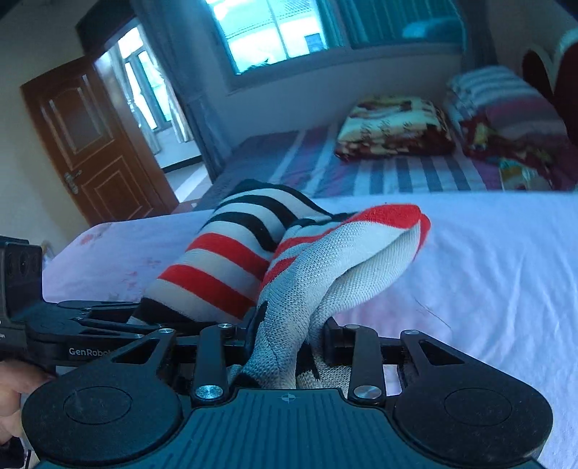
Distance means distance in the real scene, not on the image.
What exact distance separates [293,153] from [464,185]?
85.5 centimetres

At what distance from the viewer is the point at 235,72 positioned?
152.9cm

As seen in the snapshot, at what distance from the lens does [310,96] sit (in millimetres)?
1482

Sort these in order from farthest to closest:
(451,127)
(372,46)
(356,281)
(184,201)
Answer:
1. (184,201)
2. (372,46)
3. (451,127)
4. (356,281)

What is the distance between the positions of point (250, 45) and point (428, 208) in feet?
5.963

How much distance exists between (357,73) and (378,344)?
5.533 ft

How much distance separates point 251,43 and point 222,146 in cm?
79.1

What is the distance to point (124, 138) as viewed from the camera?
190.1cm

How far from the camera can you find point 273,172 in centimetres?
122.3

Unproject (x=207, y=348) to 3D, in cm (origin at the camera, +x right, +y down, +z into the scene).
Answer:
(-2.5, 3.1, 7.7)

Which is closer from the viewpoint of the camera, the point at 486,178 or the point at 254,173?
the point at 486,178

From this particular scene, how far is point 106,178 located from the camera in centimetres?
179.6

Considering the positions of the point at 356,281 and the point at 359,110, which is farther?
the point at 359,110

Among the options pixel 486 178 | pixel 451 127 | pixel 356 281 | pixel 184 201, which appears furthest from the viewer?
pixel 184 201

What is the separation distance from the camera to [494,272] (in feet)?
0.727

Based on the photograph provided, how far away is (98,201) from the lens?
176.0 cm

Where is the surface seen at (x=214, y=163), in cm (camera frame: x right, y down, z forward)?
(-53.5, -62.3, 180.8)

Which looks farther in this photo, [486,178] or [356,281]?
[486,178]

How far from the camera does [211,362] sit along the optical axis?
2.73 inches

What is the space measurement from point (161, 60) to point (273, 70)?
76.3 centimetres

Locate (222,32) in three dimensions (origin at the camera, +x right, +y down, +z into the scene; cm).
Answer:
(-45.7, -149.0, 134.9)

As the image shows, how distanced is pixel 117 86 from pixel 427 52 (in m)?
2.479

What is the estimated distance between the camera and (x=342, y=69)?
1.323 m
